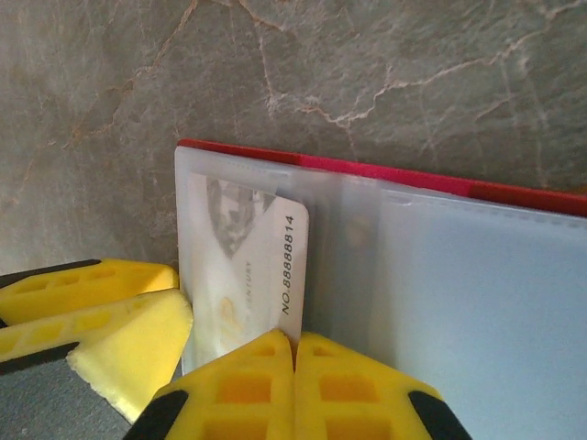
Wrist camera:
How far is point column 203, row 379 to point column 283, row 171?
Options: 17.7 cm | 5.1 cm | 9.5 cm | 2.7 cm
5.1 cm
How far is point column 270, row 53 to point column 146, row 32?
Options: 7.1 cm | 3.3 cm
7.1 cm
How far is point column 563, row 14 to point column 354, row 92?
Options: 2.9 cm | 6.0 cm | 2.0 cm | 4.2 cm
4.2 cm
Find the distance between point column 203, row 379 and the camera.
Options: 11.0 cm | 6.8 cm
6.8 cm
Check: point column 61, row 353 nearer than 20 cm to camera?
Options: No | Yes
Yes
